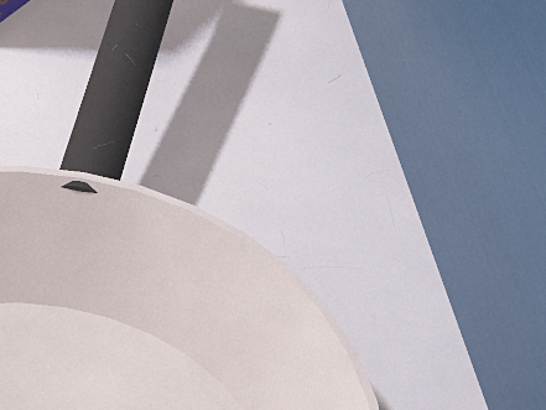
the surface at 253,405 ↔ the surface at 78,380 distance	60 mm.
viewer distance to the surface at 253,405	486 mm.
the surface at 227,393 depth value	493 mm.
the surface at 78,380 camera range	493 mm.
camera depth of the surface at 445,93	524 mm.
